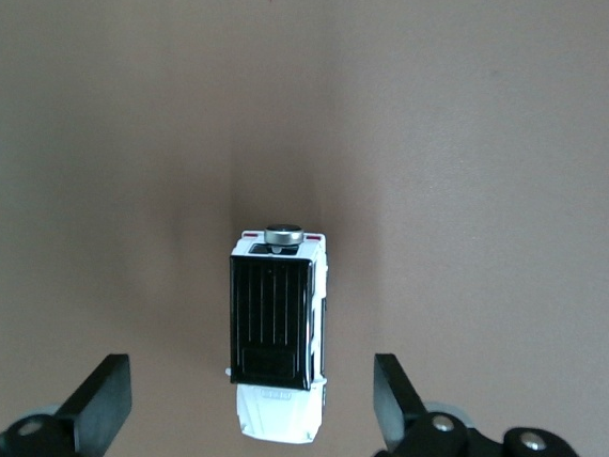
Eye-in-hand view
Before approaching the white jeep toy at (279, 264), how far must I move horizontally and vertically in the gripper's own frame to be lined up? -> right: 10mm, up: 29mm
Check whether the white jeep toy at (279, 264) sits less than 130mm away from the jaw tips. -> yes
